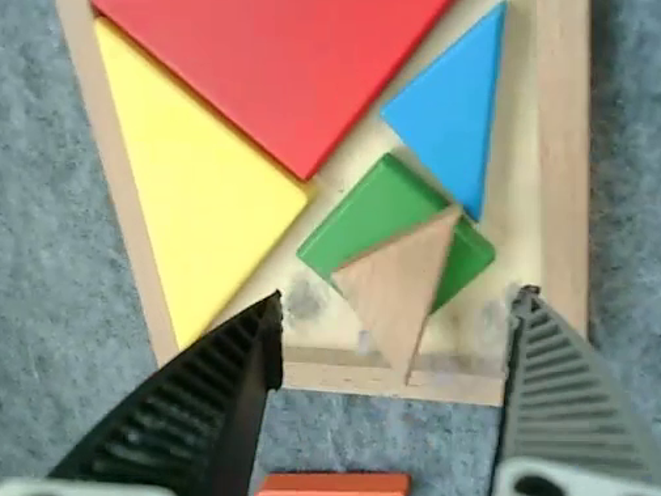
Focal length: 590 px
- Could you estimate how far the spot at pixel <494, 139> is from the camera (cm)? A rough figure will do.
- 13 cm.
- Along the viewing direction, how far away is the plain wooden triangle seen at <402, 284> (cm)? A rough figure will do.
- 14 cm.
- If I'm looking through this camera, how far away is the square wooden tray seen at <559, 107> (cm)? A rough figure will do.
- 12 cm.
- Say how far the green square seen at <382, 219> is from the square wooden tray seen at <559, 107>. I need it in cm. A rough figure will do.
- 5 cm.
- am i right that the small blue triangle seen at <461, 107> is further from camera than the spot at pixel <233, 419>
- Yes.
- Work out whether the large yellow triangle seen at <206, 186> or the large red triangle seen at <305, 42> is the more distant one.
- The large yellow triangle.
